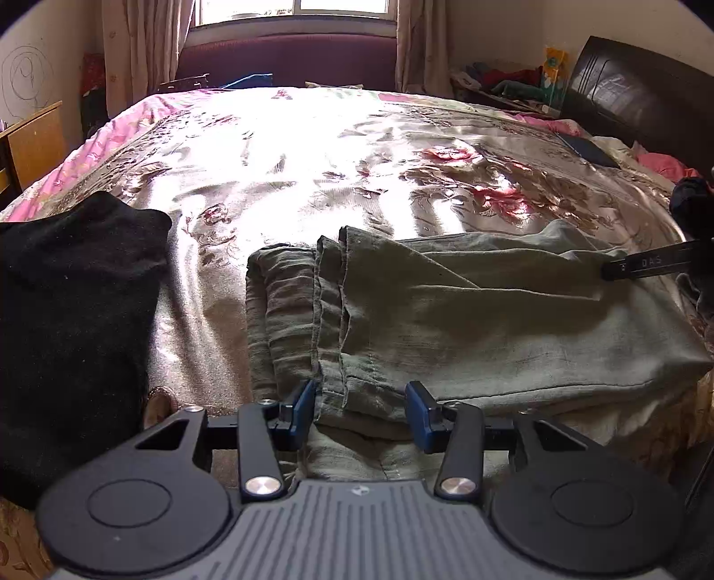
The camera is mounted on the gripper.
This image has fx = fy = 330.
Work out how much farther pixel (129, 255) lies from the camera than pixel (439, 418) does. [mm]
102 mm
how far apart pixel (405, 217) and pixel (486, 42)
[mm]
2336 mm
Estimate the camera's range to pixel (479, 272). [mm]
230 mm
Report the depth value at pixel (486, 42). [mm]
1626 mm
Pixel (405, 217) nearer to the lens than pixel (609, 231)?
Yes
